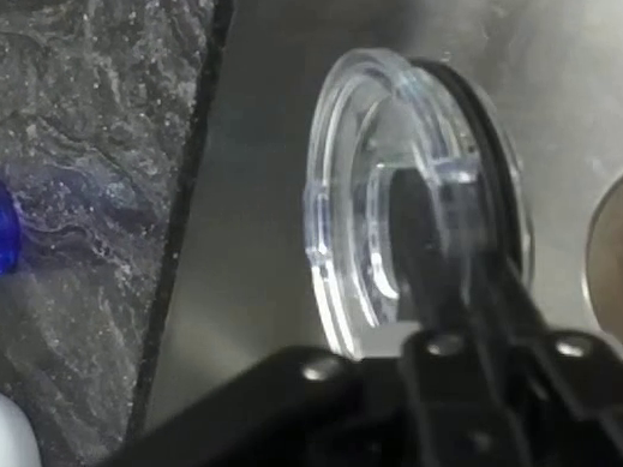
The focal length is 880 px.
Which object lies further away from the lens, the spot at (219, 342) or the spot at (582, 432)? Looks like the spot at (219, 342).
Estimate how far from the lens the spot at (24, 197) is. About 50.6 cm.
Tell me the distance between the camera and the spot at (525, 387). Maybe 13.0 cm.
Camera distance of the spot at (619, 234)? Somewhere near 31.1 cm.
